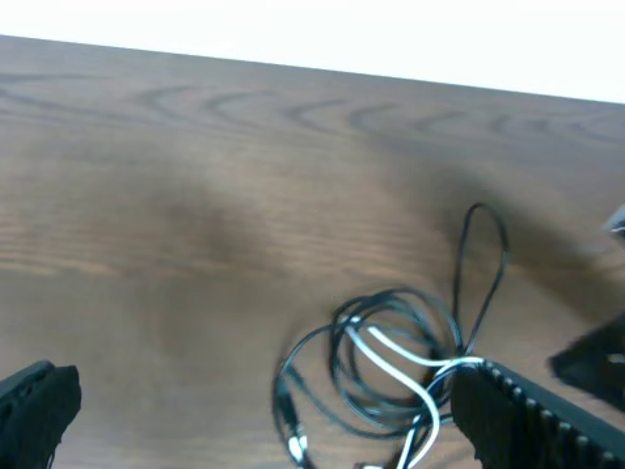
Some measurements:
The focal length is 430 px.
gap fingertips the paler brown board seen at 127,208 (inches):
16.6
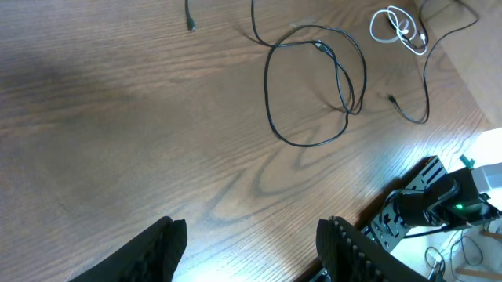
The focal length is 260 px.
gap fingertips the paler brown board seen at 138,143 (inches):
13.2
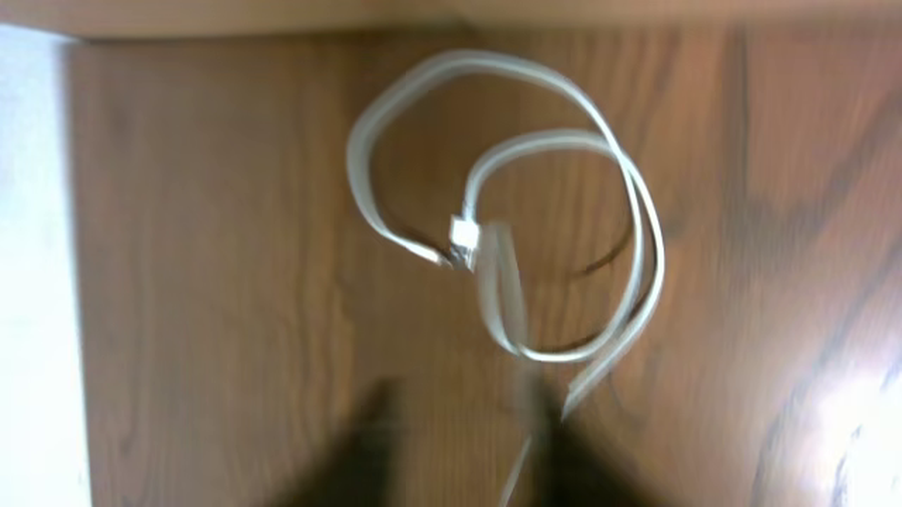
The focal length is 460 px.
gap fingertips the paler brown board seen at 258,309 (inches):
11.2
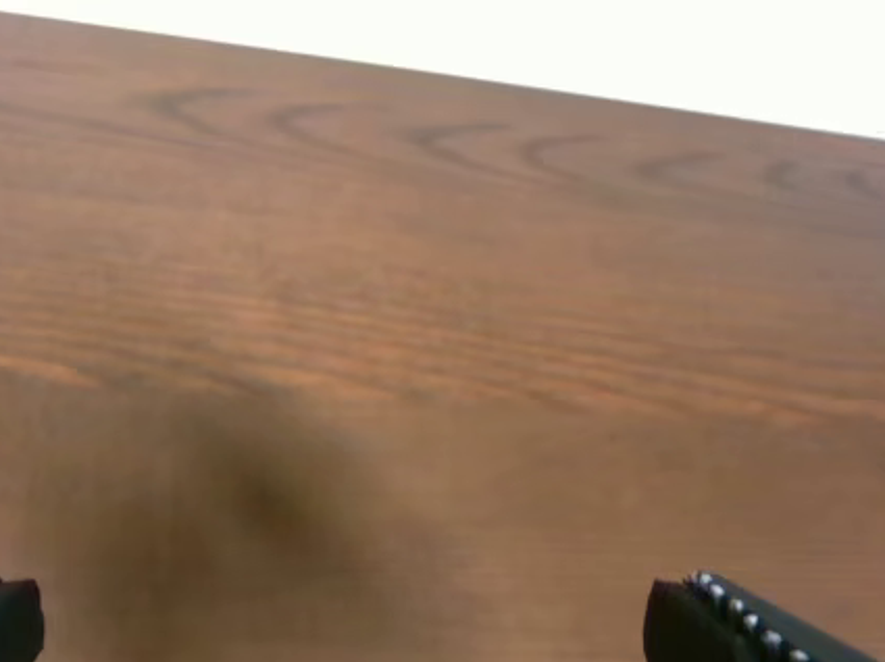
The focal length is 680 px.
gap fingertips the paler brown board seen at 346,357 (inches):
12.0
